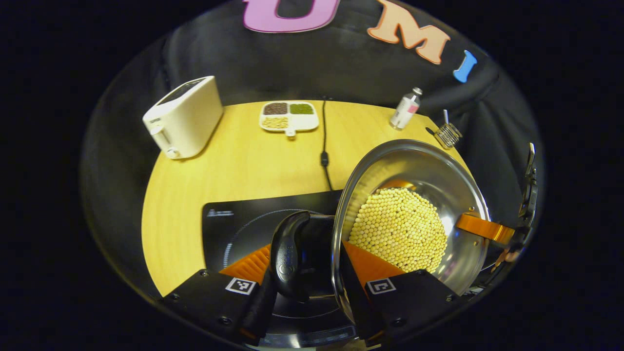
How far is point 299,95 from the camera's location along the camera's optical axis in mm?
479

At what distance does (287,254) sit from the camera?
0.097 metres

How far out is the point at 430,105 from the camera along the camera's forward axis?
0.501m

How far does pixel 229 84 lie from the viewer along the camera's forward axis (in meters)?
0.377

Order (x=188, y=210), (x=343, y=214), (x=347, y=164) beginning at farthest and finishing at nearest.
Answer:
(x=347, y=164), (x=188, y=210), (x=343, y=214)

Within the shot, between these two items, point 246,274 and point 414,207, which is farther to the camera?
point 414,207

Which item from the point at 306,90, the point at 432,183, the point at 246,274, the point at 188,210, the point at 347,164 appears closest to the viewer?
the point at 246,274

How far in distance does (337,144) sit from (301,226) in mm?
292

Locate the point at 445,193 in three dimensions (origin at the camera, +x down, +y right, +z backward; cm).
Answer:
(2.7, 21.2, -18.0)

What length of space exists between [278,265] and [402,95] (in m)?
0.711

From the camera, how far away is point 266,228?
0.193m

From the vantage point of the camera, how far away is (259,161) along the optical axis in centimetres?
31.1

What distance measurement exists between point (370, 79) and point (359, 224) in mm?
551

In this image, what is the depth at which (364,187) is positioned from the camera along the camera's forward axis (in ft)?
0.571

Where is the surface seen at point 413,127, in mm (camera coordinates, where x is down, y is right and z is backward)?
(-228, 402, -493)

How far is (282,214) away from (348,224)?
0.090 m

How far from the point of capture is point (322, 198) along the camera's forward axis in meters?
0.223

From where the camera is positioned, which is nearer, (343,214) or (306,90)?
(343,214)

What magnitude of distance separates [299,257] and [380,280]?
0.059 meters

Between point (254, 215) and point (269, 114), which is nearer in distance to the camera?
point (254, 215)

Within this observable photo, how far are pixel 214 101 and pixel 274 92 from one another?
0.213 metres

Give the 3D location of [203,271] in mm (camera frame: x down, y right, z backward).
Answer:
(66, -68, -62)

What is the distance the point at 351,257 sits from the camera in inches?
4.07
